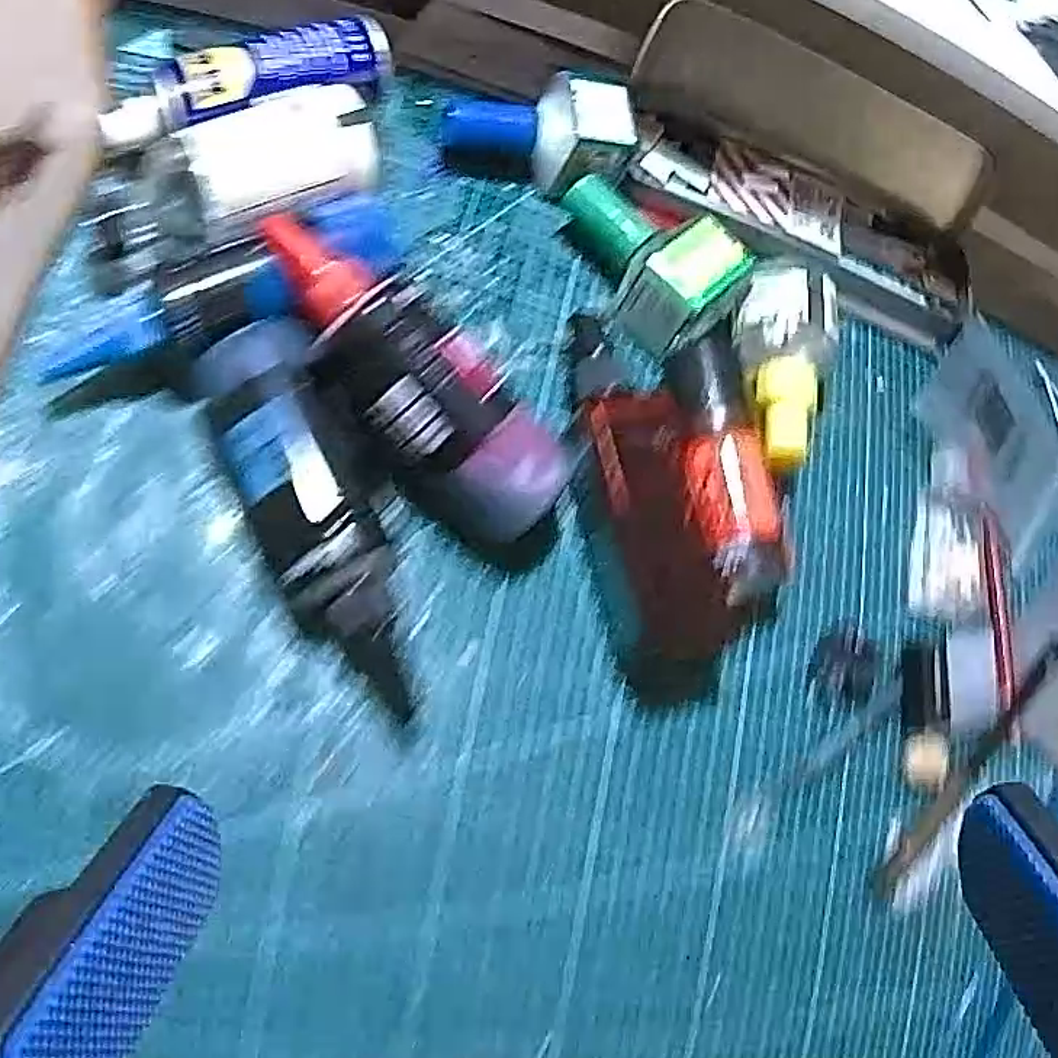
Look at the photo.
To grasp the small bottle near (418, 382), what opening width is needed? Measure in centimetres. Leave out the unit.

4.1

What is the depth value of the small bottle near (418, 382)? Measure in centimetres. Leave out the unit.

27.1

